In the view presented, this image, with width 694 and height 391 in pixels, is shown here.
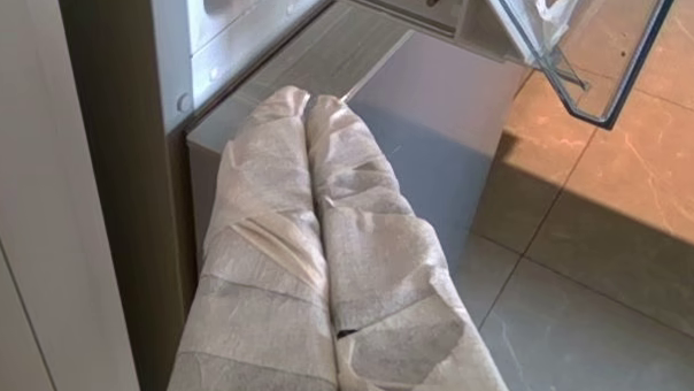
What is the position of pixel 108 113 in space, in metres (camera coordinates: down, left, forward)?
(-0.044, 0.128, 0.387)

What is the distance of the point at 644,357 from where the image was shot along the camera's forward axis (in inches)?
51.37

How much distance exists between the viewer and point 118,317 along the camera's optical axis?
0.476 meters

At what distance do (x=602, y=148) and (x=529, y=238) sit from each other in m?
0.303

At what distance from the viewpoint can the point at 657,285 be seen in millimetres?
1399

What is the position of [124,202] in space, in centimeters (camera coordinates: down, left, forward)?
(0.5, 13.4, 43.8)

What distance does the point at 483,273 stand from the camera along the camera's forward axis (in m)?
1.376

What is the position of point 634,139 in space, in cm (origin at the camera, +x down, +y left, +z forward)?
(-11.7, -58.0, 162.9)

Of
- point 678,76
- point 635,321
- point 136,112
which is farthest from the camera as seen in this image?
point 678,76

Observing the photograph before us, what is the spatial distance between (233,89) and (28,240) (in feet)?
0.493

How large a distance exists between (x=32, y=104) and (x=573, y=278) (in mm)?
1213

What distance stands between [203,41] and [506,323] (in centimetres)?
102.7

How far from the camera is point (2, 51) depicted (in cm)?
28.3

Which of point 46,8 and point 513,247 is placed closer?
point 46,8

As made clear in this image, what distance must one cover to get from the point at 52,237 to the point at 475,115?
1.837 ft

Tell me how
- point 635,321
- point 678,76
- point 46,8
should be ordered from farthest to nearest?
point 678,76
point 635,321
point 46,8

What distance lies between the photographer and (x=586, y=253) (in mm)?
1430

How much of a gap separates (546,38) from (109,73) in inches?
8.36

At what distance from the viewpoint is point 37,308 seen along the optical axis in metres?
0.386

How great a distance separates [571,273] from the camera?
1397 mm

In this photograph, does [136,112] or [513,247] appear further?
[513,247]

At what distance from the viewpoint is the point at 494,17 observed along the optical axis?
1.126 ft
